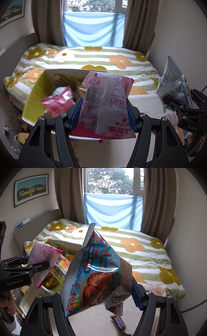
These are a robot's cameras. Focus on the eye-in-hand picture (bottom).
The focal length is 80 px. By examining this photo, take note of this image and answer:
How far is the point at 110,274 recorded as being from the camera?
2.70 inches

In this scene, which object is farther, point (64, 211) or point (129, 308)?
point (64, 211)

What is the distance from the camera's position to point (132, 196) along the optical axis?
91.5 centimetres

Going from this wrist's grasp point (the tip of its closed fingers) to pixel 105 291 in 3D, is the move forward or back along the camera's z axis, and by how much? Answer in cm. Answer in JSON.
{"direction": "back", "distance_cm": 6.1}

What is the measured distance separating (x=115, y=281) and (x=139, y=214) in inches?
52.63

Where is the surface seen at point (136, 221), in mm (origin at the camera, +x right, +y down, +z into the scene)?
(545, -579, 1163)

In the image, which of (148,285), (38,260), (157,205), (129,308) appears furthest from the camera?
(157,205)

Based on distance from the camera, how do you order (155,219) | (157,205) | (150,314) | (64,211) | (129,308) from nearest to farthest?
1. (150,314)
2. (129,308)
3. (157,205)
4. (155,219)
5. (64,211)

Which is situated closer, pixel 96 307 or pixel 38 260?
pixel 38 260

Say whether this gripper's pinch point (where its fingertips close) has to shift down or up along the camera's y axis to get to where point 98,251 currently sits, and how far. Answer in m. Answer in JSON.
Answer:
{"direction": "up", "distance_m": 0.041}

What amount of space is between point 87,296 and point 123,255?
0.66m

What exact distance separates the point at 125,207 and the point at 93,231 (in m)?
1.29

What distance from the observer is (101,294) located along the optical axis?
66 millimetres

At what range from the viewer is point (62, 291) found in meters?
0.07

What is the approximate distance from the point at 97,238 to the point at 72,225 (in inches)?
51.09

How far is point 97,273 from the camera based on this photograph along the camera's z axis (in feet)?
0.23

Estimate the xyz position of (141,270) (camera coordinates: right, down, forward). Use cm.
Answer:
(27.1, 10.5, 51.8)

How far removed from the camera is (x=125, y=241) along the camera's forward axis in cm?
84.3

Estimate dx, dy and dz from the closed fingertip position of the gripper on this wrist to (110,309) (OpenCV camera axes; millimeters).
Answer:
(9, 45, -27)

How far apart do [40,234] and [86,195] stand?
99.5 centimetres

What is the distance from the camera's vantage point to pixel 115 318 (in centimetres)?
20.0

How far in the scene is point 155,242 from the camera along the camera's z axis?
33.20 inches

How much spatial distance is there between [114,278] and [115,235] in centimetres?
90.5

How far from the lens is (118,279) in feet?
0.24

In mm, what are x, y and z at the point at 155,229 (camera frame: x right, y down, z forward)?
(796, -420, 972)

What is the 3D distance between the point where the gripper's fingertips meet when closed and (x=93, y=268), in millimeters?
64

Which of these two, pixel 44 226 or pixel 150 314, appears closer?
pixel 150 314
